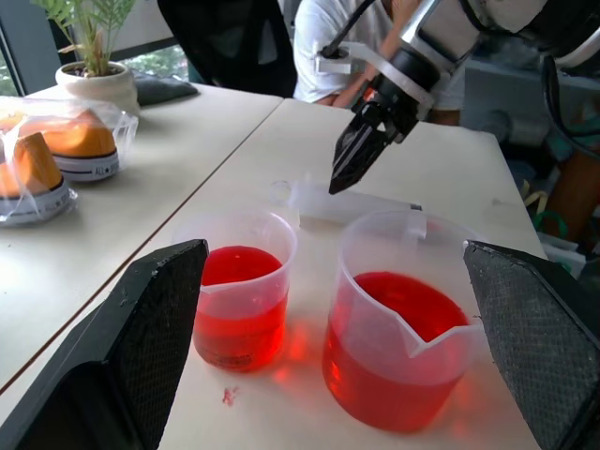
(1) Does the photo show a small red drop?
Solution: yep
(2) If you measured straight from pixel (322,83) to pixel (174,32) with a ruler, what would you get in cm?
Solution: 62.2 cm
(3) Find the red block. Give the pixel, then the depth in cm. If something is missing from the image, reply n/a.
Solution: n/a
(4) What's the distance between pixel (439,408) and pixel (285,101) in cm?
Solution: 63.6 cm
